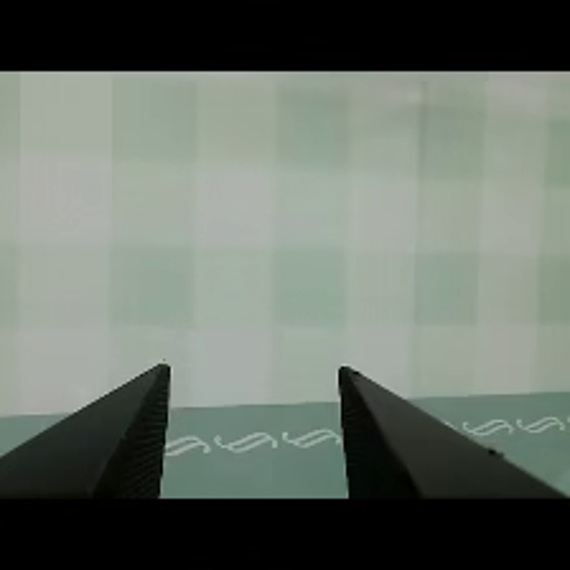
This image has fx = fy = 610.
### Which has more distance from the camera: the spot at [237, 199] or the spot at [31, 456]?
The spot at [237, 199].

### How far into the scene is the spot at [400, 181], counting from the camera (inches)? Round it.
Around 13 inches.

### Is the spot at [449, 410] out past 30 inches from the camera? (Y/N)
N.

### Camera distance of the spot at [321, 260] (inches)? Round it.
Around 12 inches.

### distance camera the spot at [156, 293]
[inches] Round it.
Around 11 inches.

